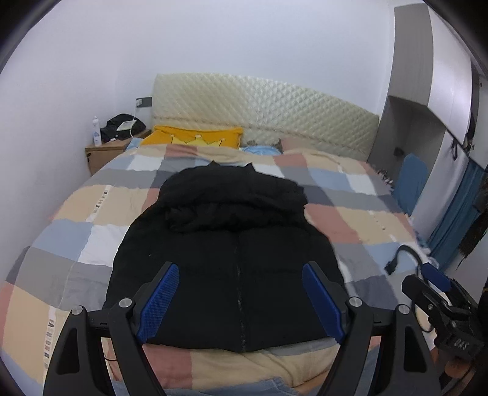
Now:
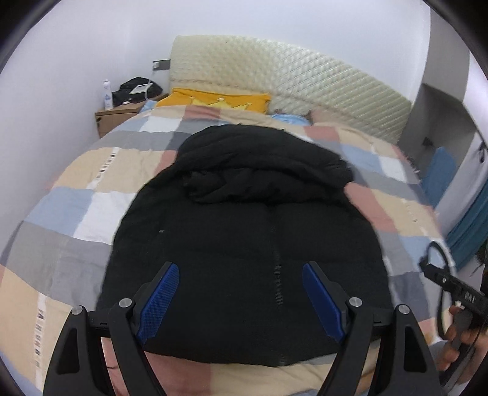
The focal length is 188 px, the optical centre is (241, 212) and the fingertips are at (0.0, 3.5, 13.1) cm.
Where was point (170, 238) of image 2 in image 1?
[157, 260]
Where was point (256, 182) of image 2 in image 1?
[221, 214]
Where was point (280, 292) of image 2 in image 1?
[241, 299]
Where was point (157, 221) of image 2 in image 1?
[147, 247]
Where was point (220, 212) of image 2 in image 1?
[194, 239]
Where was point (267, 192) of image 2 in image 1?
[230, 221]
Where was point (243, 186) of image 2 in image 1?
[211, 218]
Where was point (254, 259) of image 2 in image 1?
[220, 274]
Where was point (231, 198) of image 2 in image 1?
[202, 227]
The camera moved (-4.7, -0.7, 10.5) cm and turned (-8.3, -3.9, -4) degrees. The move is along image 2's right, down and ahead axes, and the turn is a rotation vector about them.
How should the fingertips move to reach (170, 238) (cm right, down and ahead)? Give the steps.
Same point in image 1: (157, 260)
Lens distortion: too large to triangulate
Depth by eye ≈ 30.8 cm
Right of the camera ≈ -12.4 cm
Down from the camera ≈ 4.5 cm
Offset = (right, down, depth) - fingertips = (-12.4, 4.5, 30.8) - (0.0, 3.5, 13.1) = (-12.4, 1.0, 17.7) cm
Would closing now pinch that exact spot? no
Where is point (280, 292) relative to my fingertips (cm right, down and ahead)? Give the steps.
Same point in image 1: (241, 299)
Lens distortion: too large to triangulate
Depth by eye ≈ 26.9 cm
Right of the camera ≈ 6.0 cm
Down from the camera ≈ 12.5 cm
Offset = (right, down, depth) - fingertips = (6.0, 12.5, 26.9) - (0.0, 3.5, 13.1) = (6.0, 9.0, 13.8) cm
Would closing now pinch that exact spot? no
